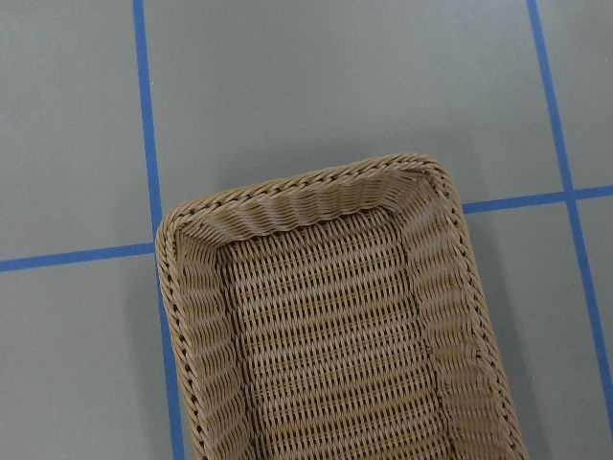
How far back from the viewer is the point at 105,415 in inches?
15.52

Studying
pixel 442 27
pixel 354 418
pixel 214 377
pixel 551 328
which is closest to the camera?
pixel 214 377

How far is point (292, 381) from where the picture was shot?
0.393 metres

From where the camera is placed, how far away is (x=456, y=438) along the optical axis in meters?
0.388

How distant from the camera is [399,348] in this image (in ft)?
1.304

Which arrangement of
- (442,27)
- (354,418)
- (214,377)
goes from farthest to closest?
(442,27)
(354,418)
(214,377)

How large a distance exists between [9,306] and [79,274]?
0.068 metres

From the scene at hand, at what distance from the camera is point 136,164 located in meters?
0.423

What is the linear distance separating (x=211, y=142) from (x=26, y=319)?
0.233 meters

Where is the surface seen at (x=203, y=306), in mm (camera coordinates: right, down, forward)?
(-86, 62, 373)

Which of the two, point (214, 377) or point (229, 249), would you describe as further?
point (229, 249)

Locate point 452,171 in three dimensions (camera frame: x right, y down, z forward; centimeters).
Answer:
(14.3, -6.0, 43.6)

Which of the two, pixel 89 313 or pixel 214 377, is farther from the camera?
pixel 89 313

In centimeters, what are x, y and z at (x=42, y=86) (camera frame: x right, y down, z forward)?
(-25.5, -14.0, 42.8)

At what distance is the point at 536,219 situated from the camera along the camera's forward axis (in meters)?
0.435

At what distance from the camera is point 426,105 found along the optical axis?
1.455 feet

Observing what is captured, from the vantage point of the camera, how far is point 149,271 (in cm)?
41.1

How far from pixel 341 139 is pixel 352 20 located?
12.5 centimetres

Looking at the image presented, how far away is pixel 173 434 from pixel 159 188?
0.735 feet

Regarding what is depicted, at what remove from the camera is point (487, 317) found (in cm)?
35.1

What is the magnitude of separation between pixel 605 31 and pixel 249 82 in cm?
37.6

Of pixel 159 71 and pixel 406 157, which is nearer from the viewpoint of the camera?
pixel 406 157

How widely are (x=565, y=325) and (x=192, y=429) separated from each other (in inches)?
13.78
